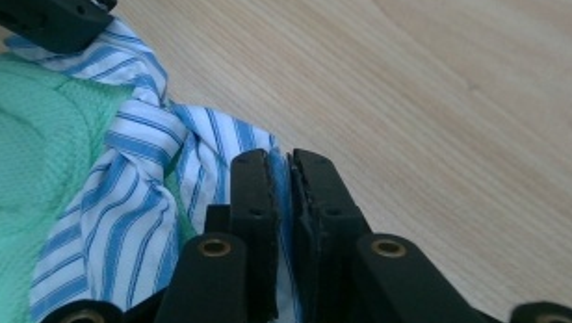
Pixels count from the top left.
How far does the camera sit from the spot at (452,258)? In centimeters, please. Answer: 13.5 cm.
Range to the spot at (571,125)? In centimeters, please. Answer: 15.1 cm.
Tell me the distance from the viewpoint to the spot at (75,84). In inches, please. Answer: 5.7 in.
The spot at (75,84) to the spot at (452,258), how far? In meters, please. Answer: 0.145 m.
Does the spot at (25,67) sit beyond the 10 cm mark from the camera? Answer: Yes.
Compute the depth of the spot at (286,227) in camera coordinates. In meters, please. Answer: 0.087 m.
